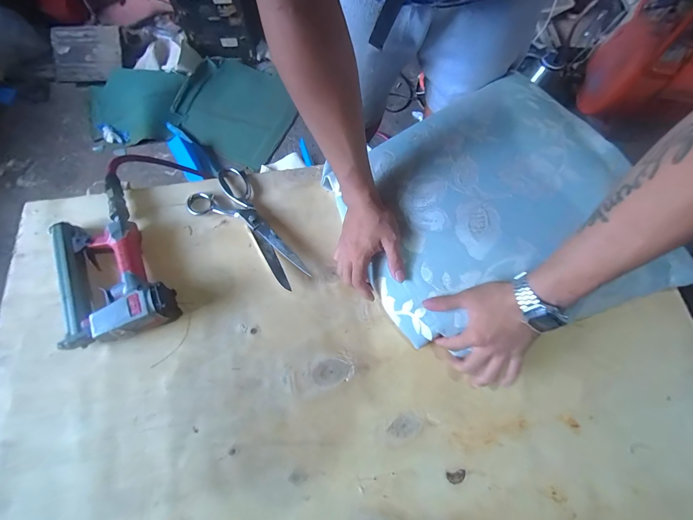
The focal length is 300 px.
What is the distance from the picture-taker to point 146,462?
1.235 feet

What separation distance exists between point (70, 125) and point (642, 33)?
2037 millimetres

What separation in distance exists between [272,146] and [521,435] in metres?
1.186

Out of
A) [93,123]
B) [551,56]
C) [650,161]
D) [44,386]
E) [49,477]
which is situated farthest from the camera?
[93,123]

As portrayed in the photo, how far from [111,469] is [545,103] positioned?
0.801 m

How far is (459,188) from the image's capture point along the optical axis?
0.422 metres

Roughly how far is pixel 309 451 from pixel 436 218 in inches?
13.64

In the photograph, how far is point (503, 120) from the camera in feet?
1.546

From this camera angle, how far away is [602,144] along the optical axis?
472 millimetres

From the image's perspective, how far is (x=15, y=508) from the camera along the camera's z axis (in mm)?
348

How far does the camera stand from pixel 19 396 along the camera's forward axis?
1.290ft

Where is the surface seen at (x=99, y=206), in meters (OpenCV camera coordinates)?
(-0.422, -0.092, 0.517)

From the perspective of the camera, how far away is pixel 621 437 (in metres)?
0.401

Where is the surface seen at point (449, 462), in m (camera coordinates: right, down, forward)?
(0.132, 0.259, 0.386)

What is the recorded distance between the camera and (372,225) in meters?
0.391

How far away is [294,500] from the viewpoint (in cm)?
36.8

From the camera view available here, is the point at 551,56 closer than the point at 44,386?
No

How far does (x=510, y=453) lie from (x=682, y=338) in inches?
12.19

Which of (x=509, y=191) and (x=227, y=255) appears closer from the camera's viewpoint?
(x=509, y=191)

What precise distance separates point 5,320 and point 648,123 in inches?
67.51

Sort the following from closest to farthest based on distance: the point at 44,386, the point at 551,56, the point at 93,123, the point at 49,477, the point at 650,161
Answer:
the point at 650,161, the point at 49,477, the point at 44,386, the point at 551,56, the point at 93,123

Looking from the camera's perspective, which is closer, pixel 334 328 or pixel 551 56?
pixel 334 328

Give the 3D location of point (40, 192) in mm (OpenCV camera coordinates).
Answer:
(-1107, -246, 1095)
